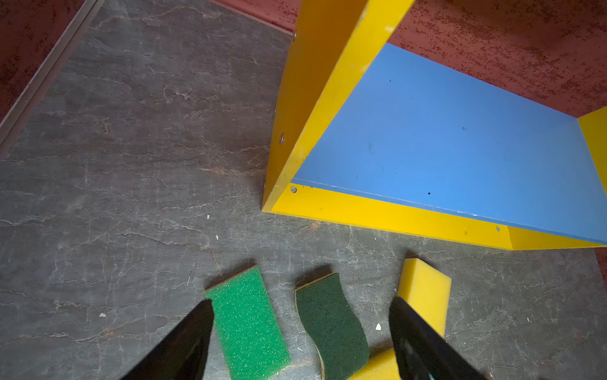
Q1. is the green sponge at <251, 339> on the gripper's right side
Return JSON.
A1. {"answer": false}

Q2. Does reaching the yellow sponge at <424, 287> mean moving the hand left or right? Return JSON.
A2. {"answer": "right"}

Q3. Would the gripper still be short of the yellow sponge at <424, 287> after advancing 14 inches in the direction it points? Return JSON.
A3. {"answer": false}

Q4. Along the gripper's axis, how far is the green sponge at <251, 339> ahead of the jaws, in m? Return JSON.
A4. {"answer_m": 0.087}

